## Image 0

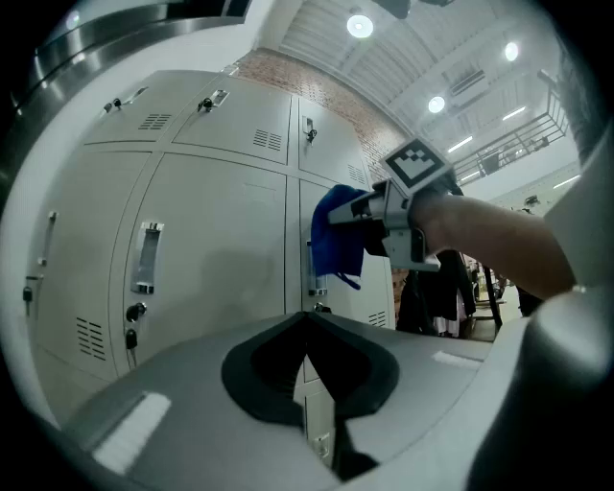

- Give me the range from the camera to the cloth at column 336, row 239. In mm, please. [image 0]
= 231
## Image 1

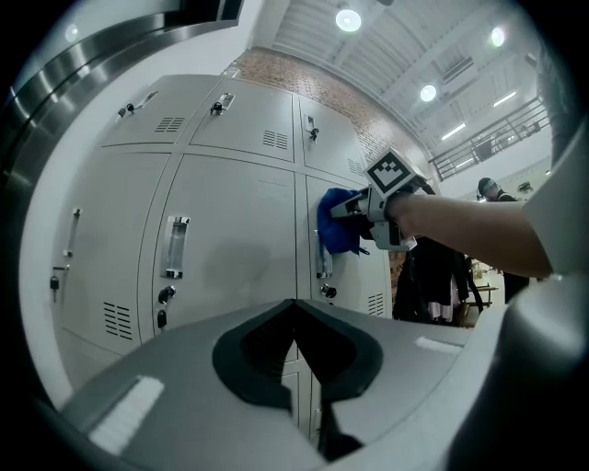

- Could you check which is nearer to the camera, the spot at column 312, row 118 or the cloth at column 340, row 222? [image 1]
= cloth at column 340, row 222
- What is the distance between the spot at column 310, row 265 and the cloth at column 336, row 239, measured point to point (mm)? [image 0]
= 76
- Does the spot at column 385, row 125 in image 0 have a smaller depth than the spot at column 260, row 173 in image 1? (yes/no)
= no
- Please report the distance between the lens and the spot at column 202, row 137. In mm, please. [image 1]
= 256
